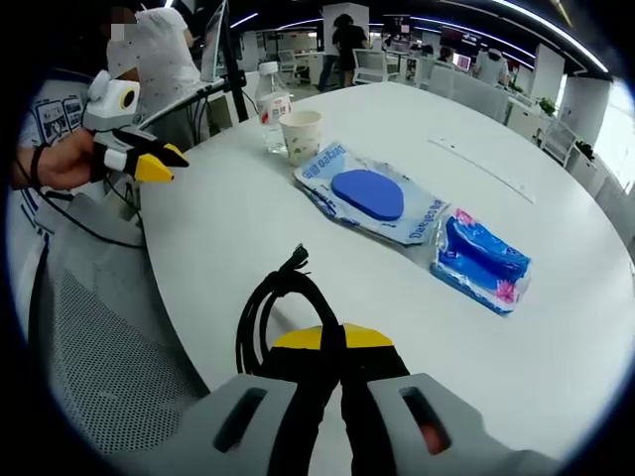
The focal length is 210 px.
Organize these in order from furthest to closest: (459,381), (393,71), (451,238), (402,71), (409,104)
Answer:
(402,71), (393,71), (409,104), (451,238), (459,381)

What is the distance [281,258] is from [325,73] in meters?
3.973

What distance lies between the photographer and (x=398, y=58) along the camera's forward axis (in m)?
2.374

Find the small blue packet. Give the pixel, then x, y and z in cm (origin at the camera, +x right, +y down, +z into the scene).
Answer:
(480,260), at (18.2, 3.3, 19.8)

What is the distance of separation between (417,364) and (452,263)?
11.9cm

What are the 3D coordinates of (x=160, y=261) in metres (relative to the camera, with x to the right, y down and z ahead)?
(-0.240, 0.042, 0.233)

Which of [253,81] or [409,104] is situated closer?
[409,104]

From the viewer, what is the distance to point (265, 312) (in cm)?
17.1

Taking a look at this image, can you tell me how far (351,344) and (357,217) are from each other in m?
0.192

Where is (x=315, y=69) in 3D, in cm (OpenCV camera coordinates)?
(-21.8, -321.7, 325.5)

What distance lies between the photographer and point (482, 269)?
0.649ft

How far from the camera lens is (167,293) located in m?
0.203

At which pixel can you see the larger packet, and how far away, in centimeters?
(370,197), 27.2 centimeters

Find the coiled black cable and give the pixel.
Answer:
(270, 300)

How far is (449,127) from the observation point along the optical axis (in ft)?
1.556

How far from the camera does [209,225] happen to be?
27.0 centimetres

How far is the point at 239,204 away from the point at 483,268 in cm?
34.1

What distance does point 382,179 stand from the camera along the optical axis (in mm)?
293

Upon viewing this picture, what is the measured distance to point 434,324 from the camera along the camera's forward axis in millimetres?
175

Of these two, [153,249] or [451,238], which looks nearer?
[451,238]
